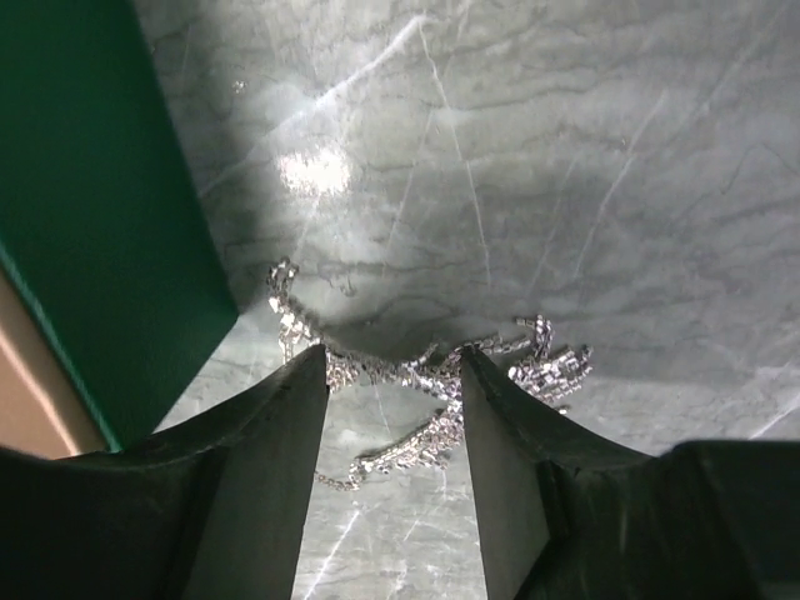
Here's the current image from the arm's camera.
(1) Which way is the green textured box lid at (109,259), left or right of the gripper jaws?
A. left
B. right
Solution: A. left
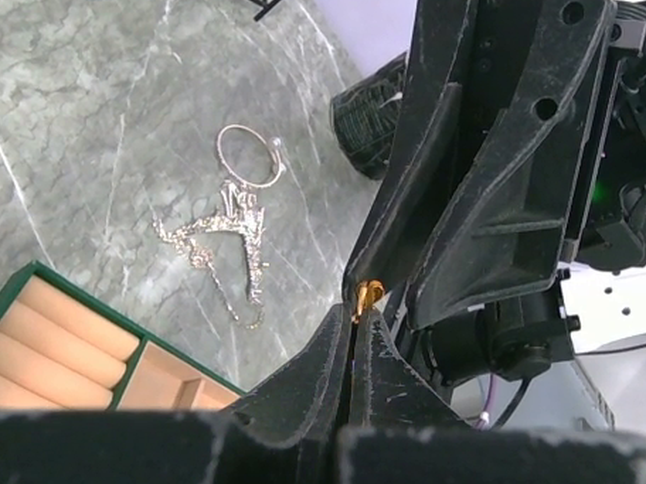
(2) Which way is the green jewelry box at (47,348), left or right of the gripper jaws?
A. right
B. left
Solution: B. left
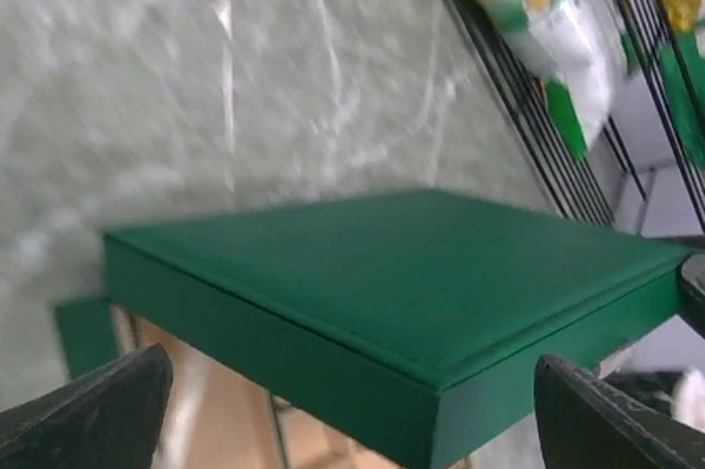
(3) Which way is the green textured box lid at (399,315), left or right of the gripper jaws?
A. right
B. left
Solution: A. right
